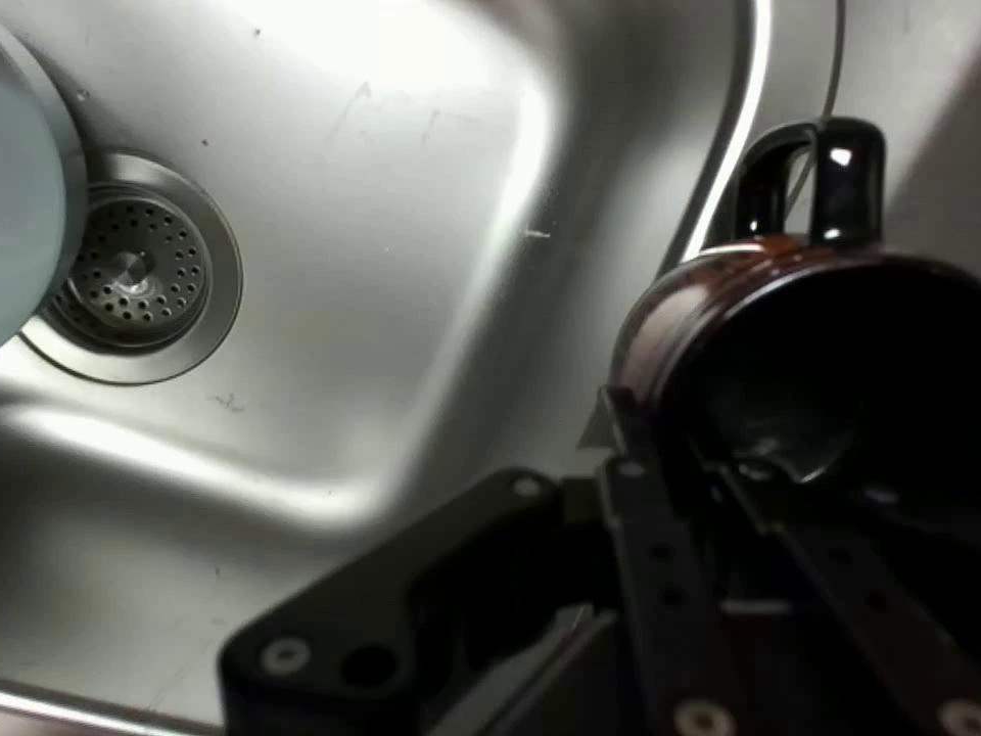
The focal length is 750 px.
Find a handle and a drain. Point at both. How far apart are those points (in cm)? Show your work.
Handle: at (841, 139), depth ~ 16.3 cm
Drain: at (132, 323), depth ~ 37.1 cm
Gap in the image plane ~ 25.7 cm
Depth gap = 37.1 - 16.3 = 20.8 cm
Straight-line distance = sqrt(gap in the image plane**2 + depth gap**2) = sqrt(25.7**2 + 20.8**2) = 33.1 cm
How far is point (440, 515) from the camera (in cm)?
11.3
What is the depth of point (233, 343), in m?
0.379
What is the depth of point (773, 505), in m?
0.117
